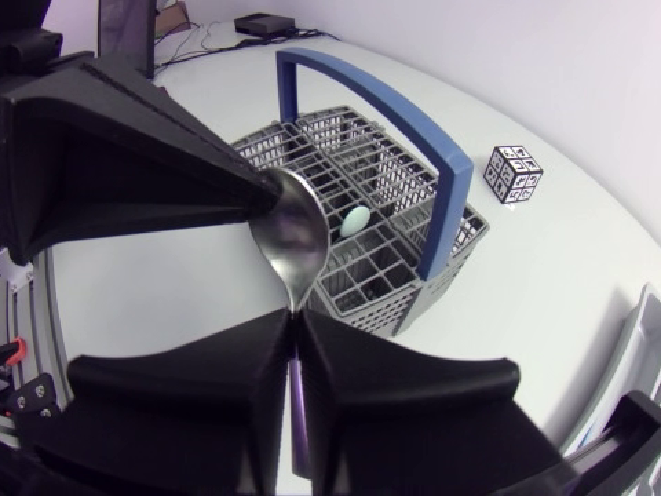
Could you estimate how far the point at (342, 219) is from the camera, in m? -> 0.24 meters.
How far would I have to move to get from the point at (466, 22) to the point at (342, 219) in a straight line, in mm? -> 606 millimeters.
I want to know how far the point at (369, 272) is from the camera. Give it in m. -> 0.22 meters.
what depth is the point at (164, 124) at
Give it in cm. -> 7 centimeters.
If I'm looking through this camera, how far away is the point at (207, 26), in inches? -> 42 inches.
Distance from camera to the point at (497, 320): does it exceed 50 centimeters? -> Nope.
